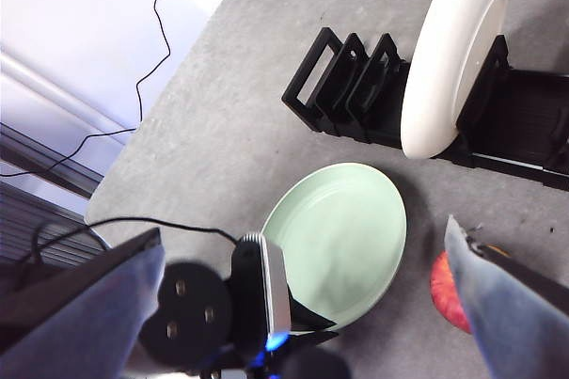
**Question:** Hey, is the green plate near (337,225) within 720 mm of your fingertips right now? Return a boolean.
**Answer:** True

